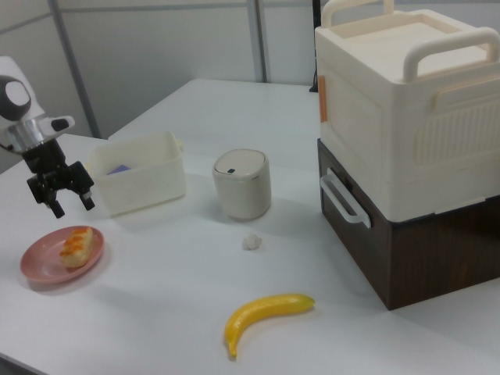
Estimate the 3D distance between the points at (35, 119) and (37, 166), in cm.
9.5
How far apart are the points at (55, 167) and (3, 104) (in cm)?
18.3
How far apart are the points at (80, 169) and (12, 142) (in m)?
0.141
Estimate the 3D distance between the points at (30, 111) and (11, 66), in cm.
9.2
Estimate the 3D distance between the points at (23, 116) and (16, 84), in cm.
7.3
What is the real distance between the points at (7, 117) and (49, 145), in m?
0.126
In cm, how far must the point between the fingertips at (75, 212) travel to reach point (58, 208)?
4.7
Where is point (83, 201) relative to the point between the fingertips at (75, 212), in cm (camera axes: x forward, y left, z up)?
-3.6, -3.2, 2.3
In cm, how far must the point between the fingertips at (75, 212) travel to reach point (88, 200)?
6.0
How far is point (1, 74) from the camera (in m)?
0.886
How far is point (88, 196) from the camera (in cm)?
101.1
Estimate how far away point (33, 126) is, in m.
0.946
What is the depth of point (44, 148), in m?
0.966
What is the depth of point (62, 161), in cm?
99.4
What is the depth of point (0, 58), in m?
0.912
